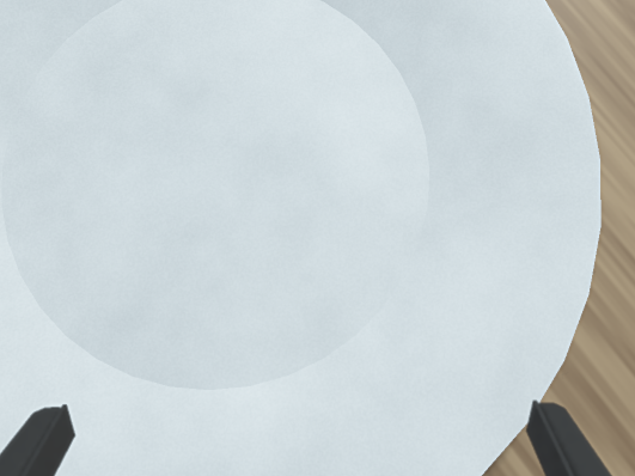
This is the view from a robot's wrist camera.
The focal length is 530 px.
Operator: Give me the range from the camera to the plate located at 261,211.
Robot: 18cm.
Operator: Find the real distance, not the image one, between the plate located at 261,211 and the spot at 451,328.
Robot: 7cm.
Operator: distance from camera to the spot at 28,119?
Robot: 19cm.
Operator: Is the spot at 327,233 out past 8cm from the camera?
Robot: Yes.
